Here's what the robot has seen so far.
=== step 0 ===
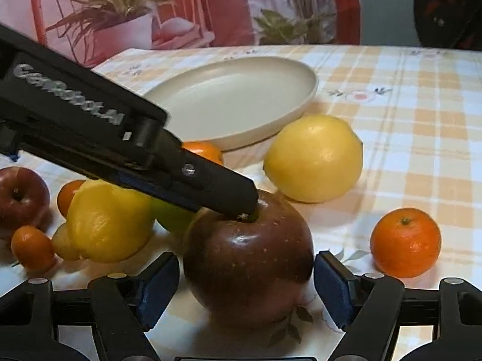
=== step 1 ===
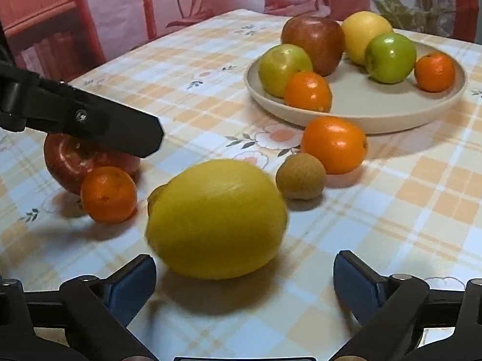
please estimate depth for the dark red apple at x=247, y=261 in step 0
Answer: That's 12.6 cm.
